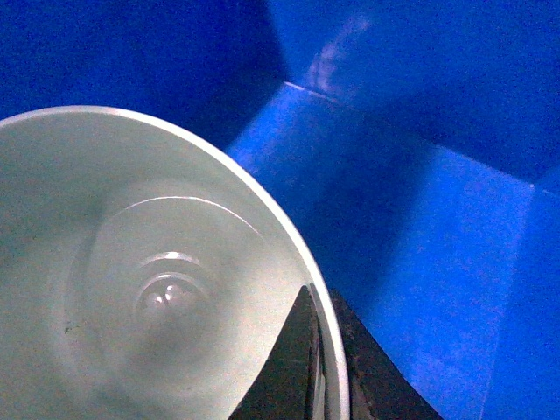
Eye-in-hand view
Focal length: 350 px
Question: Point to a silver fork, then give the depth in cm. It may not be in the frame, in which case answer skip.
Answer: skip

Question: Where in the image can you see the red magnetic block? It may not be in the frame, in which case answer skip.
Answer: skip

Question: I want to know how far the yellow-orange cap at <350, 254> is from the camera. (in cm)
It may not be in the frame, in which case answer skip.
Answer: skip

